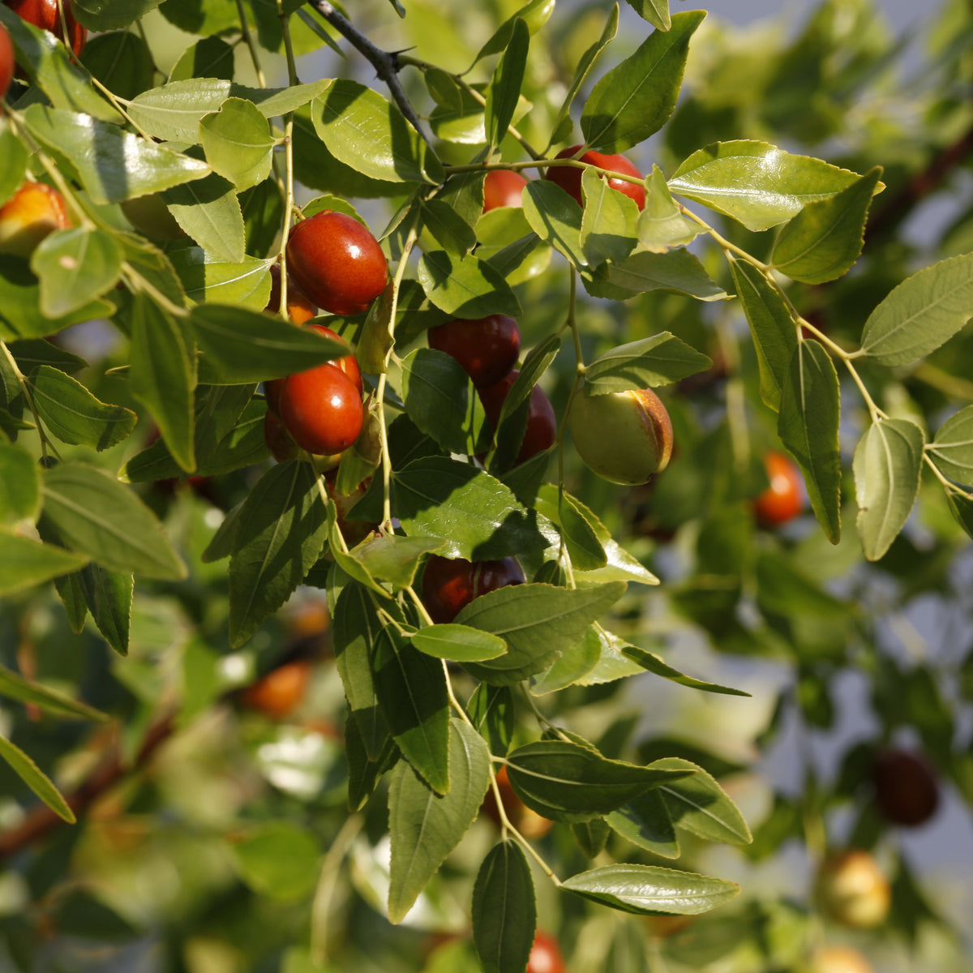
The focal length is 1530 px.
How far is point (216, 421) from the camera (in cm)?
32.9
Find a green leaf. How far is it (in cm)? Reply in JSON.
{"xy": [814, 430], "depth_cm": 32.5}
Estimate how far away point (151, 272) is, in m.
0.284
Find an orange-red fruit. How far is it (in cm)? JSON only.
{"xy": [336, 262], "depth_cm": 33.4}
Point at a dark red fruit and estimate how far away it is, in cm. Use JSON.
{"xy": [463, 583], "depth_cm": 34.0}
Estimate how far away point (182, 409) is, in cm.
27.6
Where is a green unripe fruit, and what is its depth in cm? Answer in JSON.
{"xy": [622, 434], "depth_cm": 35.8}
